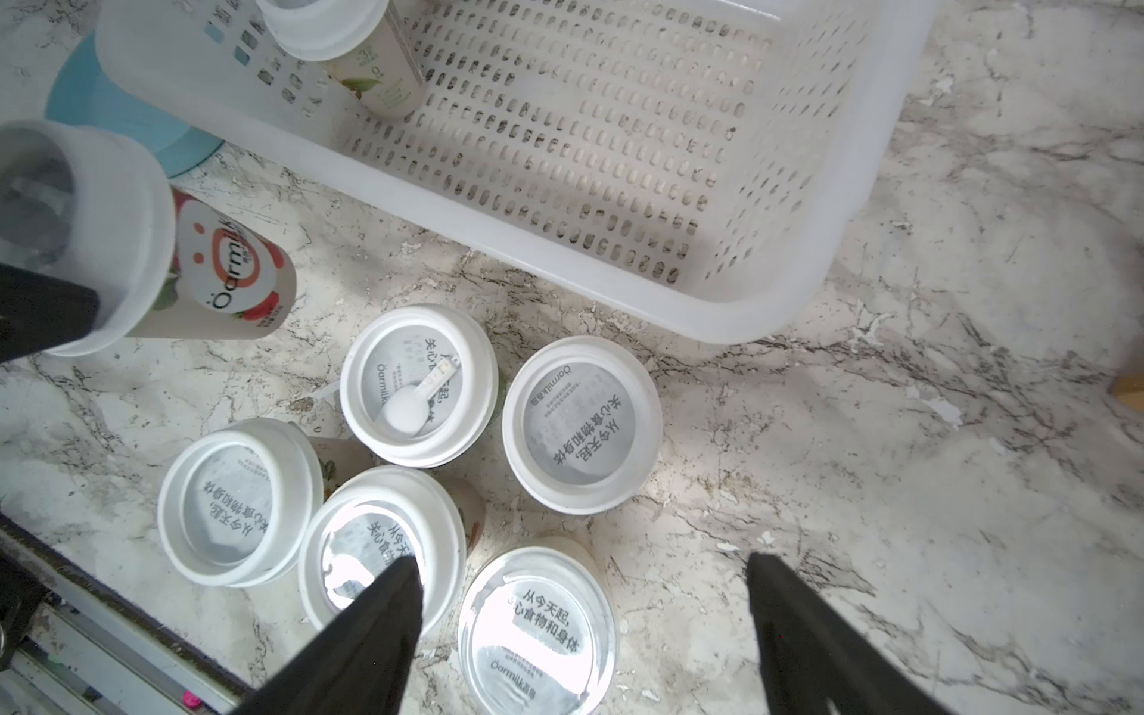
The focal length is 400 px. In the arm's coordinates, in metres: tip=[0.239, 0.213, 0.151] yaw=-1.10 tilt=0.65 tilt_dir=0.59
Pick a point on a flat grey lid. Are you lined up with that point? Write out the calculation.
Flat grey lid: at (538, 632)
Where the gripper would land if lowered straight down: (593, 520)
Error right in the picture ≈ -0.024 m
Error up in the picture ≈ -0.046 m
Picture right, in the arm's axes = (cos(yaw), sin(yaw)) = (cos(-1.10), sin(-1.10)) = (0.454, -0.891)
Picture up, in the arm's axes = (-sin(yaw), cos(yaw)) = (0.891, 0.454)
Move = error right · picture right + error up · picture up = -0.024 · (0.454, -0.891) + (-0.046) · (0.891, 0.454) = (-0.052, 0.001) m
Goal = tip + move = (0.239, 0.213) + (-0.052, 0.001) = (0.187, 0.214) m
Length of the move = √((-0.052)² + 0.001²) = 0.052 m
Lined up (within 0.02 m)? 0.052 ≥ 0.02, so no
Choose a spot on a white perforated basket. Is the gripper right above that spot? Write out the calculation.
White perforated basket: at (619, 285)
Where the gripper would land if lowered straight down: (593, 520)
Error right in the picture ≈ 0.012 m
Error up in the picture ≈ 0.083 m
Picture right, in the arm's axes = (cos(yaw), sin(yaw)) = (cos(-1.10), sin(-1.10)) = (0.454, -0.891)
Picture up, in the arm's axes = (-sin(yaw), cos(yaw)) = (0.891, 0.454)
Move = error right · picture right + error up · picture up = 0.012 · (0.454, -0.891) + 0.083 · (0.891, 0.454) = (0.079, 0.027) m
Goal = tip + move = (0.239, 0.213) + (0.079, 0.027) = (0.318, 0.240) m
Length of the move = √(0.079² + 0.027²) = 0.083 m
Lined up (within 0.02 m)? 0.083 ≥ 0.02, so no
